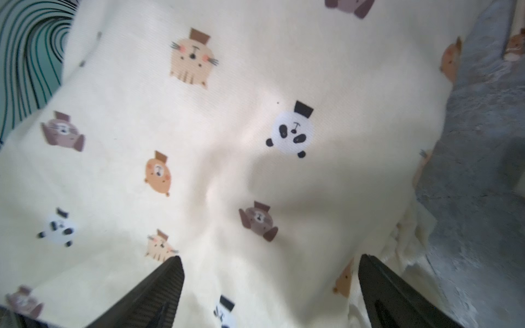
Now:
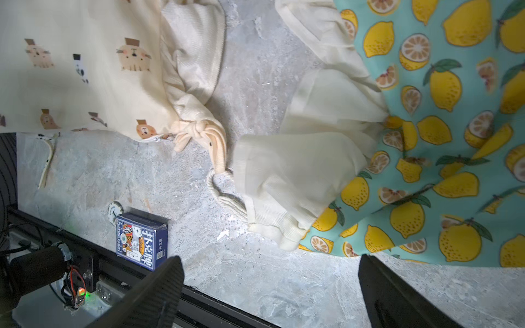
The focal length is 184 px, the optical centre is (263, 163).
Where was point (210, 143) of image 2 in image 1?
out of view
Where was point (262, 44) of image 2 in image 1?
out of view
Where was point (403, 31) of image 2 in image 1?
out of view
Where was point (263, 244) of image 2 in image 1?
out of view
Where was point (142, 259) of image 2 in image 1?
out of view
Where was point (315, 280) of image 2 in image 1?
out of view
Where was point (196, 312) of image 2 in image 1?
out of view
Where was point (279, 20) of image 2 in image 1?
out of view
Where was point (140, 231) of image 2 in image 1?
out of view
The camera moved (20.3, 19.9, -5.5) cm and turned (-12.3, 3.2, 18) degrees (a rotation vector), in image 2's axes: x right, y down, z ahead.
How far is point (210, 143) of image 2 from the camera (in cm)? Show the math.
Same point in image 1: out of view, so can't triangulate
Depth by eye ~ 22.5 cm
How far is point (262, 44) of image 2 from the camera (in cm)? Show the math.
Same point in image 1: out of view, so can't triangulate
Depth by eye ~ 21.4 cm
